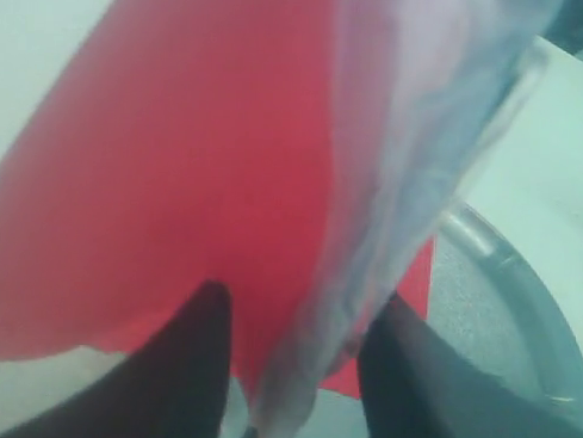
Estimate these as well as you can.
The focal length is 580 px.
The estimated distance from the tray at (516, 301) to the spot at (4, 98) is thirteen inches.
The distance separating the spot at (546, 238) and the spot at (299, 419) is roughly fifteen inches.
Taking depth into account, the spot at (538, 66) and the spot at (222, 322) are twenty-six inches apart.
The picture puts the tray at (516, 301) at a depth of fifteen inches.
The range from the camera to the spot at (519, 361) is fourteen inches.
